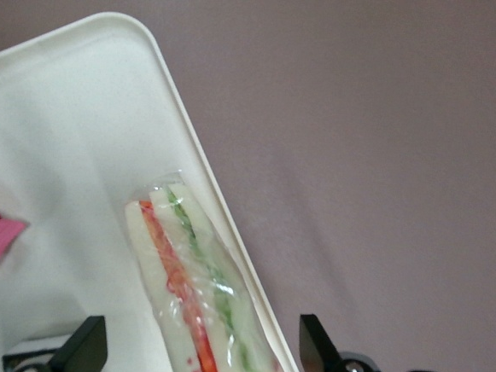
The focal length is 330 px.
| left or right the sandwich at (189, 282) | Left. |
